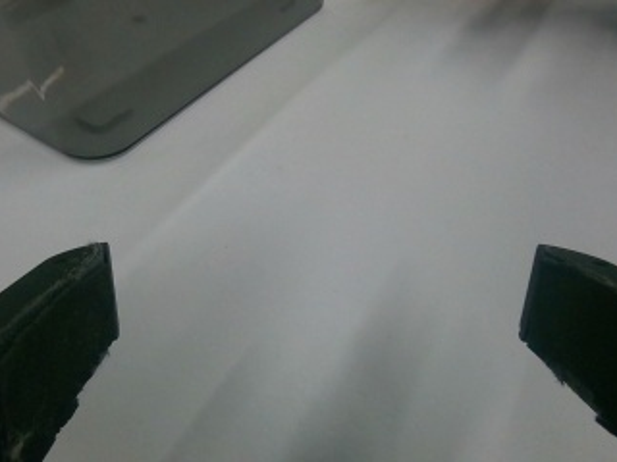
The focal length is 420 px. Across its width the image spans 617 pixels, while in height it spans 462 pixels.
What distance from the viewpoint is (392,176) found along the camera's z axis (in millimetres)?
208

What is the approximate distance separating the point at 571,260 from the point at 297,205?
0.404ft

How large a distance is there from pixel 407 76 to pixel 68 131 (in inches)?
7.77

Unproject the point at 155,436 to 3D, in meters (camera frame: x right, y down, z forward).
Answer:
(-0.047, 0.063, 0.125)

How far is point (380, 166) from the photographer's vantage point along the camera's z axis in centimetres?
21.2

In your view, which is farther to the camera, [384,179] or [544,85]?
[544,85]

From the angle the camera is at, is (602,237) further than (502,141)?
No

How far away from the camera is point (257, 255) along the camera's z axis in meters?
0.170

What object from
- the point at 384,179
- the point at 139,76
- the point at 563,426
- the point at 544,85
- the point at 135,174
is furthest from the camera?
the point at 544,85

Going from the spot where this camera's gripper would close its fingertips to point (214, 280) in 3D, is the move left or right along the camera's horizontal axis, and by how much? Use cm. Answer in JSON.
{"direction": "left", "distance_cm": 3.8}

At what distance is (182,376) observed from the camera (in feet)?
0.448

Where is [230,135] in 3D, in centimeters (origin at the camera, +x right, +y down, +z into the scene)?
(-4.0, -4.8, 21.0)

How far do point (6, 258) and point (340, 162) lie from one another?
0.150m

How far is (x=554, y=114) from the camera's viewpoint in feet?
0.852

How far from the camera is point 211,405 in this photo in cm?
13.3

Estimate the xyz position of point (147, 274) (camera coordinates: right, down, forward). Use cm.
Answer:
(-6.2, 1.7, 15.7)

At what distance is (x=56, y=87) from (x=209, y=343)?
16.5cm

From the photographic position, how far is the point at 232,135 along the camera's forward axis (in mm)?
211

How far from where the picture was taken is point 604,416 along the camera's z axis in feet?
0.242

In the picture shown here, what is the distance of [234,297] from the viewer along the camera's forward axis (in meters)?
0.157

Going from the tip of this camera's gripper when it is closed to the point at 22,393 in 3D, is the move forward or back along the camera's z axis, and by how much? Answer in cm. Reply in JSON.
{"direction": "back", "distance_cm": 5.8}

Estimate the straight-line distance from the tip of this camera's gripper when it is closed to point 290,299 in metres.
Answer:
0.050

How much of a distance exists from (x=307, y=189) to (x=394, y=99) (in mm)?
93

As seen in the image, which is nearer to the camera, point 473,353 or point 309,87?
point 473,353

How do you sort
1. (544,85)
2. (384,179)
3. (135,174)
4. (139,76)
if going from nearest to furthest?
(135,174) → (384,179) → (139,76) → (544,85)

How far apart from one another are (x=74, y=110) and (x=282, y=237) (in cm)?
12.6

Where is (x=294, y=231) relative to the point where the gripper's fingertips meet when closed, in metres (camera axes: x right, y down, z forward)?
(-0.009, -0.007, 0.065)
